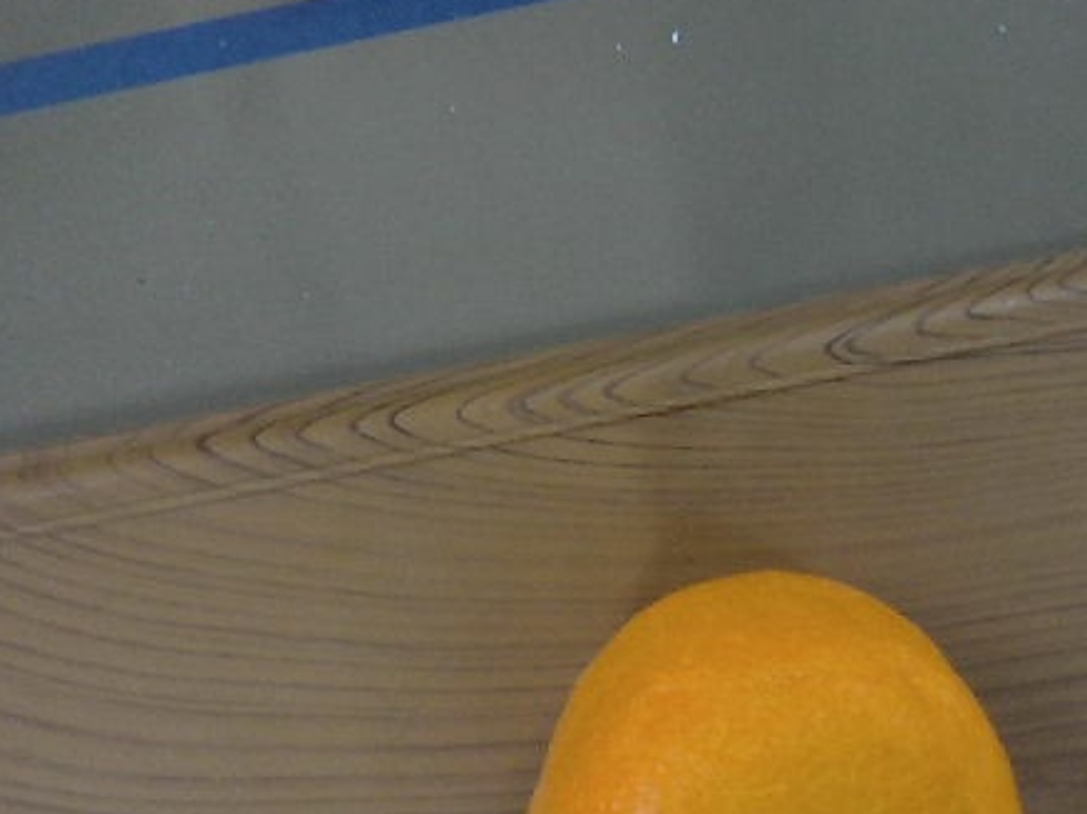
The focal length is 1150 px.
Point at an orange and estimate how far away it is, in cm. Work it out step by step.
Location: (765, 713)
Opposite edges: (564, 713), (984, 713)
Span in the image = 984 − 564 = 420 px
Physical span ≈ 6.3 cm
Depth = focal length × physical span ÷ span in the image = 1150 × 6.3 ÷ 420 = 17.2 cm
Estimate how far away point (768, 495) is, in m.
0.21
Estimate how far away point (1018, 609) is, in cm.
21.0
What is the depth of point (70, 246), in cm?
21.6
